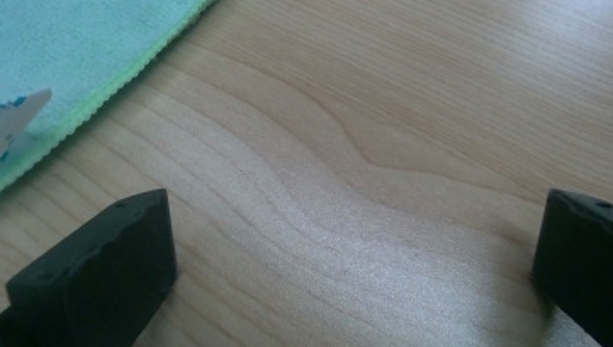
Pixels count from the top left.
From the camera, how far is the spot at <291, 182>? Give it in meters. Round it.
0.11 m

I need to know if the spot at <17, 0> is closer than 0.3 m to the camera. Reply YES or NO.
YES

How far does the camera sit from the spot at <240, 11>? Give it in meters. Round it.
0.14 m

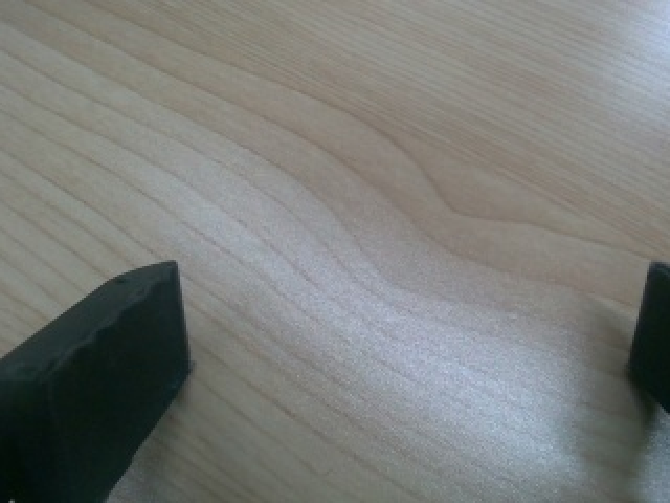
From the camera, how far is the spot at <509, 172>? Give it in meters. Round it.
0.12 m

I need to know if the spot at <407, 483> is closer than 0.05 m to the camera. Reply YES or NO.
NO

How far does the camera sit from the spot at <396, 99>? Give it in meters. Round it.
0.13 m

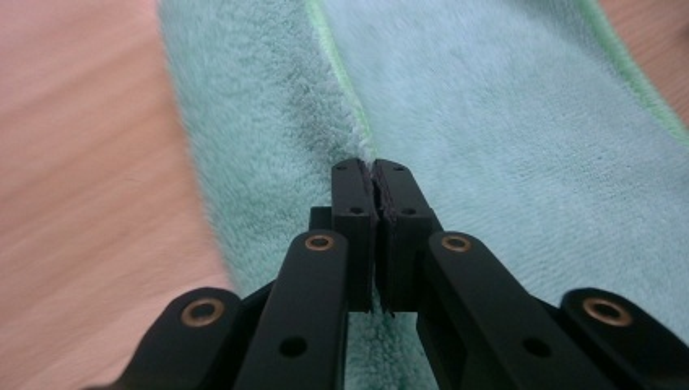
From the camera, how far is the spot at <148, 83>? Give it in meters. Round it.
0.15 m

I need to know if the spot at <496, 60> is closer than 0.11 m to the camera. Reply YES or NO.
NO

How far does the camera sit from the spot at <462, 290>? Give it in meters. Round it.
0.06 m

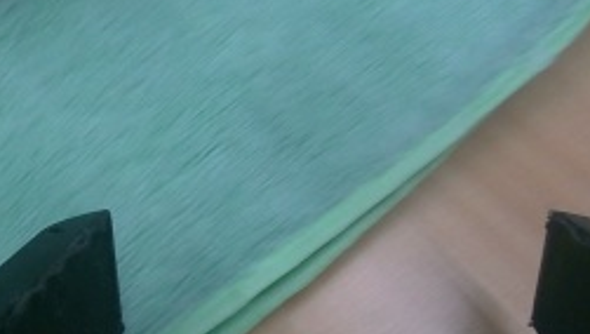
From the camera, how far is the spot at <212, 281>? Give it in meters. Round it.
0.12 m

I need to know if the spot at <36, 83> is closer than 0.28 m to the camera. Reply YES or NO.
YES

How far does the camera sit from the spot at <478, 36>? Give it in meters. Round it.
0.15 m

